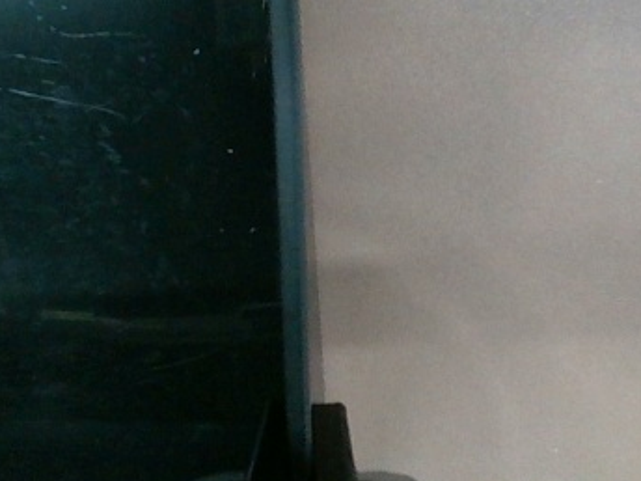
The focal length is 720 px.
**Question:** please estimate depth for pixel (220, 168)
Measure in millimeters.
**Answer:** approximately 194 mm

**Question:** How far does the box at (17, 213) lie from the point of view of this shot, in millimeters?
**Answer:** approximately 200 mm

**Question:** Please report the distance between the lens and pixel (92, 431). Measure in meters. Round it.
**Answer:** approximately 0.22 m

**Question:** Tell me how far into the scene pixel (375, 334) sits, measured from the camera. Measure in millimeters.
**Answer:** approximately 225 mm

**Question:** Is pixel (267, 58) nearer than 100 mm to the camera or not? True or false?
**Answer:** false

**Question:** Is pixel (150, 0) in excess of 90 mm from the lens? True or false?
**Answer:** true

